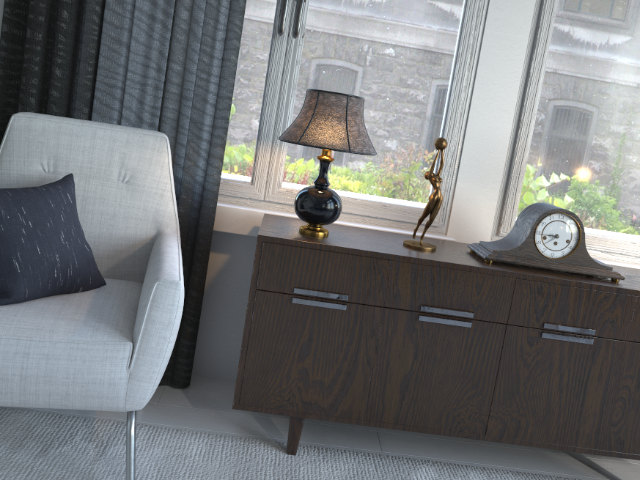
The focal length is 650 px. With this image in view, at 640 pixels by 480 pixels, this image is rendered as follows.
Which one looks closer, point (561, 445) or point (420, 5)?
point (561, 445)

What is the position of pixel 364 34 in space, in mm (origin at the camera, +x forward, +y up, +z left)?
(2105, 680, -148)

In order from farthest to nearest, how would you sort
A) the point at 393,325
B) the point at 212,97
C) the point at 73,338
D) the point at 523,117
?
the point at 523,117 → the point at 212,97 → the point at 393,325 → the point at 73,338

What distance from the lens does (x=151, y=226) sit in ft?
6.25

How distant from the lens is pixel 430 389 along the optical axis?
5.89 feet

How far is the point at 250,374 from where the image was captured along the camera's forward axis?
1764 millimetres

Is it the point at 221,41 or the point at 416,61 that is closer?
the point at 221,41

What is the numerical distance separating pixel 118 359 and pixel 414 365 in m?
0.78

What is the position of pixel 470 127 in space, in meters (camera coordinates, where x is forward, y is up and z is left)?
(2.15, 0.38, -0.50)

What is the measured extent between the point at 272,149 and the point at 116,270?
2.05 feet

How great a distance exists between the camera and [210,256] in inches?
86.6

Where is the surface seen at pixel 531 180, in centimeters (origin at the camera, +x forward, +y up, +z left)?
(222, 20, -73)

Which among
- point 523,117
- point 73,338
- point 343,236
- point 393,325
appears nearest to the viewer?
point 73,338

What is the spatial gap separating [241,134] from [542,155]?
103cm

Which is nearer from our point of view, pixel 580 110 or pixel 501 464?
pixel 501 464

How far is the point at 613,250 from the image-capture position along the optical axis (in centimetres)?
225

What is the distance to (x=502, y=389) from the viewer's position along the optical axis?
1.80 meters

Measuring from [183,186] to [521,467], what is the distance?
1.33m

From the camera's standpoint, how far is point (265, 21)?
6.84ft

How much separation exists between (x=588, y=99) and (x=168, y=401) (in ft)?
5.57

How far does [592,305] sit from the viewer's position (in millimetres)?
1765

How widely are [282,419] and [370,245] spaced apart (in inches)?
25.7

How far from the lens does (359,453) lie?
192 cm
